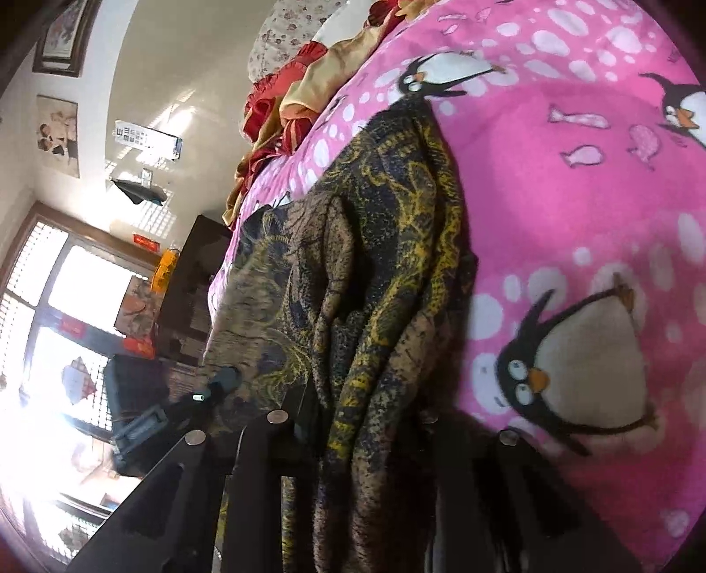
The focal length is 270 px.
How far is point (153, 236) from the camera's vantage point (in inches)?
71.83

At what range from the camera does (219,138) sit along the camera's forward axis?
1.114 m

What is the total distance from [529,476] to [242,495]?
75mm

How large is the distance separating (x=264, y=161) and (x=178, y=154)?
135.1 cm

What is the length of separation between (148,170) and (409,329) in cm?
195.7

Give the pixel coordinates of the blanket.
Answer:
[574,199]

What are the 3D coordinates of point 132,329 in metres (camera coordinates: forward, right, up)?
(1.529, -1.673, -0.252)

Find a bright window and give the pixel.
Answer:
(66, 309)

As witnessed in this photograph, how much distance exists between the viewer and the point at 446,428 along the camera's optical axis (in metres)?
0.072

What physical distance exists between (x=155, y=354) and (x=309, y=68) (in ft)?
7.321

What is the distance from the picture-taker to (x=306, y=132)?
0.273 meters

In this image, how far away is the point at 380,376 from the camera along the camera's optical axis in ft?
0.269

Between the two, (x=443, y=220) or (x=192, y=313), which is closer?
(x=443, y=220)

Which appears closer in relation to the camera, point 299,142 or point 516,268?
point 516,268

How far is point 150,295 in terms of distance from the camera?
1.701 metres

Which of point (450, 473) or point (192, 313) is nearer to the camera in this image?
point (450, 473)

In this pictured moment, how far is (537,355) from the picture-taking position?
0.058m

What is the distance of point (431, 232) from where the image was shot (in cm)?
8.5

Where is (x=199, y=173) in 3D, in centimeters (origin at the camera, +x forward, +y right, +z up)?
(131.5, -92.5, 73.5)
